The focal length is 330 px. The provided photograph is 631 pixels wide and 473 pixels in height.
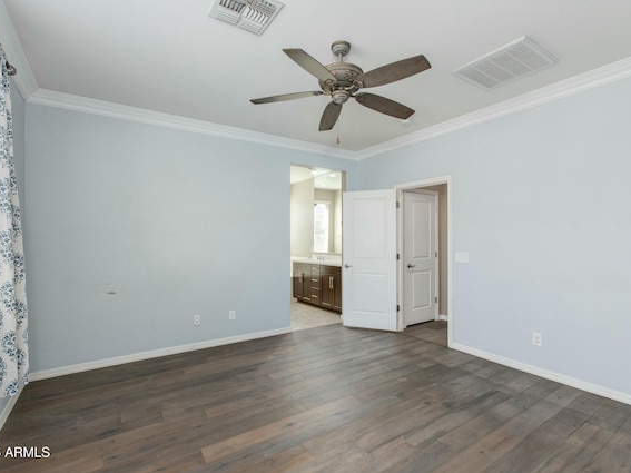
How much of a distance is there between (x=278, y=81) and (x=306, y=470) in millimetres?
2940

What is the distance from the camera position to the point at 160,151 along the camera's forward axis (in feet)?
12.7

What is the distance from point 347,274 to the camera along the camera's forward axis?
5064 millimetres

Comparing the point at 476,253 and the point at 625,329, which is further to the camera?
the point at 476,253

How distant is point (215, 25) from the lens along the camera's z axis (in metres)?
2.24

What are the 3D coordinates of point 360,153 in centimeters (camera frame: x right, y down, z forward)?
(73, -135, 539)

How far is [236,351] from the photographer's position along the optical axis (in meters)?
3.98

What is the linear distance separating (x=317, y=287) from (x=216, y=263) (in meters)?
2.59

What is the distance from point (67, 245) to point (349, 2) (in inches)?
133

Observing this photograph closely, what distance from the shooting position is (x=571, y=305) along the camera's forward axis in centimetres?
297

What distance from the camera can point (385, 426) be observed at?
2.35 m

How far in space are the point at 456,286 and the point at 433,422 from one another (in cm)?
193

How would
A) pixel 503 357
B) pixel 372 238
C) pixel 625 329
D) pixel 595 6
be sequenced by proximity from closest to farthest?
pixel 595 6
pixel 625 329
pixel 503 357
pixel 372 238

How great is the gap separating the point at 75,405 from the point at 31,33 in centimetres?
279

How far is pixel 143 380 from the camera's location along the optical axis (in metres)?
3.23

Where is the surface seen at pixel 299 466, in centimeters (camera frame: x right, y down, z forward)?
(-9, 135, 196)

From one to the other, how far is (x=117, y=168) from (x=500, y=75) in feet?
12.7

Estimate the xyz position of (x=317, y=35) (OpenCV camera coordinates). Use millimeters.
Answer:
(18, -1391, 2305)

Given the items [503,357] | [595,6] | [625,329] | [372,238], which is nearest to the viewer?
[595,6]

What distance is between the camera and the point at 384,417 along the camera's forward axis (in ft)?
8.10

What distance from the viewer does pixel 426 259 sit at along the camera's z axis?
5.28 meters

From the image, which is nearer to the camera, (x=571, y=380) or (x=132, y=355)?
(x=571, y=380)
